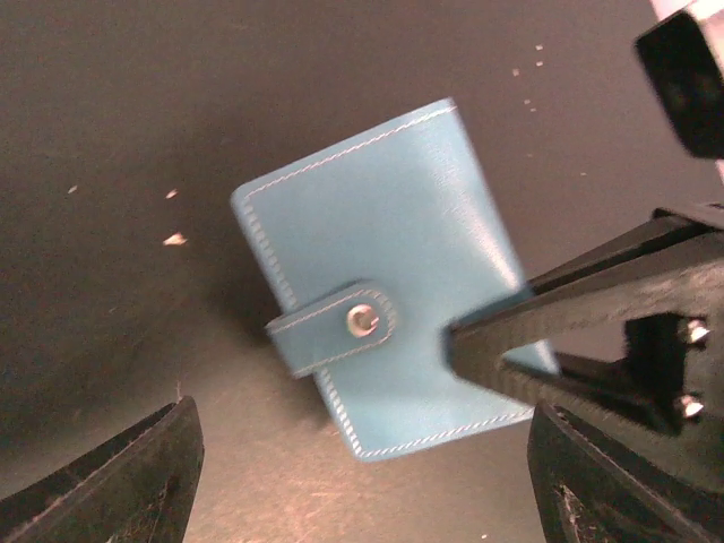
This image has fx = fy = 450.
Operator: Check whether the distance from the camera to the round metal snap located at (362, 322) exceeds 70 millimeters. (yes/no)
Robot: Yes.
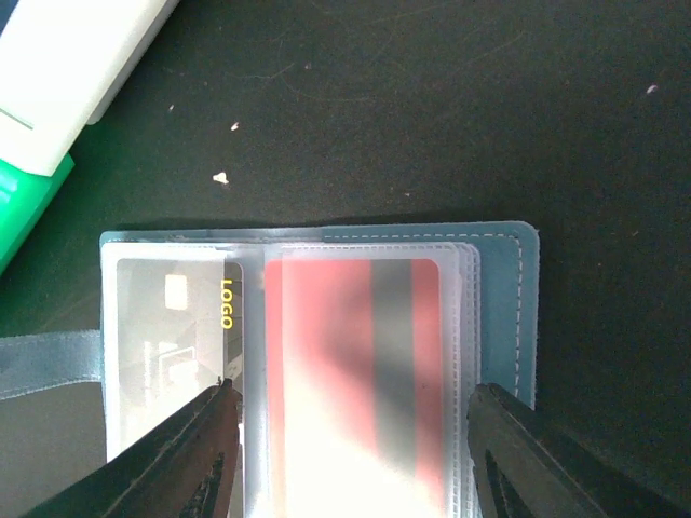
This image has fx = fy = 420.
Operator: Check whether the distance from the camera to the card holder located at (502, 291) exceeds 190 millimeters. (yes/no)
Robot: No.
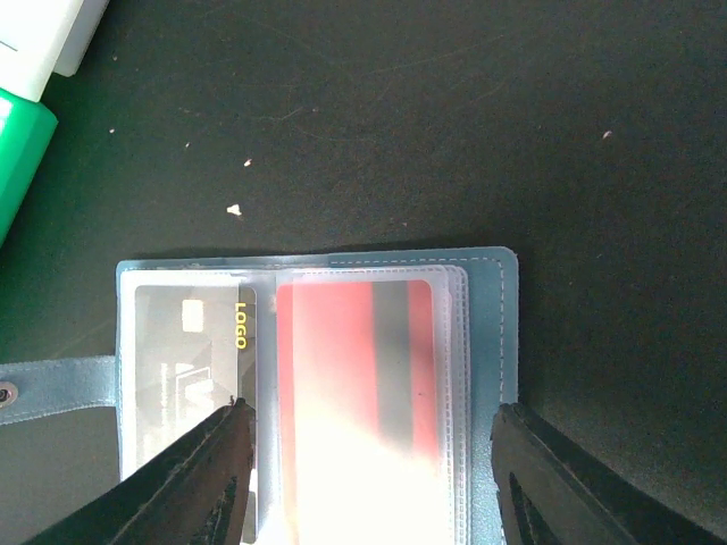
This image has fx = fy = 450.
Operator: Check whether the distance from the camera to the red-and-white card located at (353, 386) exceeds 180 millimeters. (yes/no)
Robot: No.
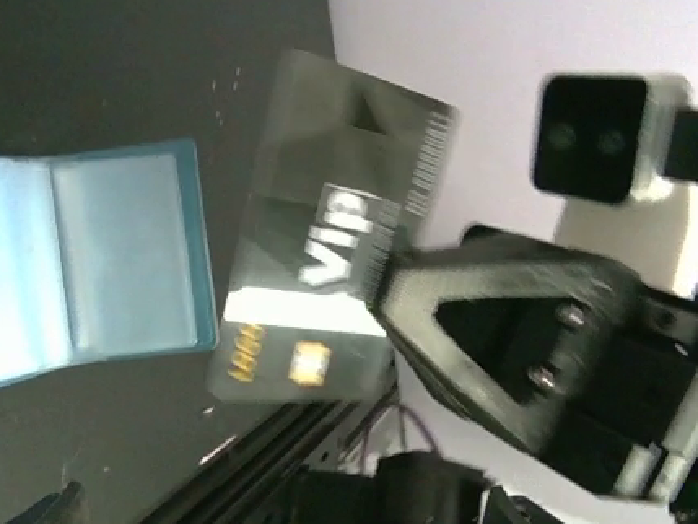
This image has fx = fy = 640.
Operator: Check whether the distance from the camera to the dark credit card located at (322, 236) exceeds 380 millimeters. (yes/no)
Robot: No.
